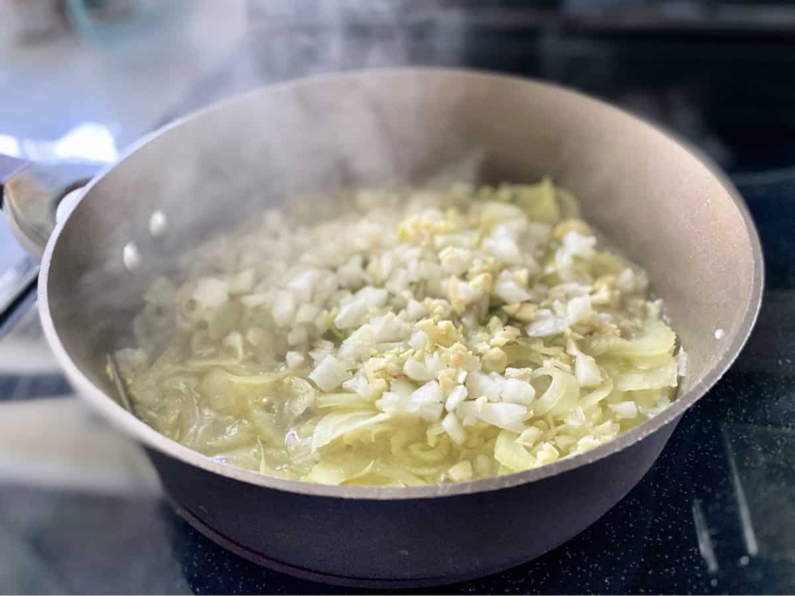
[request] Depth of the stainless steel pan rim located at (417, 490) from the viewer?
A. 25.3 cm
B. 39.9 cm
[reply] B.
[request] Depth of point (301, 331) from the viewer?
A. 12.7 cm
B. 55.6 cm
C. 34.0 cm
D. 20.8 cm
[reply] B.
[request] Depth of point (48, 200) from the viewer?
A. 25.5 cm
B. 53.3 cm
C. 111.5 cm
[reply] B.
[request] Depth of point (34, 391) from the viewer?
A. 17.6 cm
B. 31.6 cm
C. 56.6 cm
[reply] C.
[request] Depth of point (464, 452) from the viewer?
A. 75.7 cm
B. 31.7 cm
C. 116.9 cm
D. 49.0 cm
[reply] D.
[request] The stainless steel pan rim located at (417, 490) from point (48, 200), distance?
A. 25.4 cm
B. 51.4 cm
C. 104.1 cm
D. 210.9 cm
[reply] A.
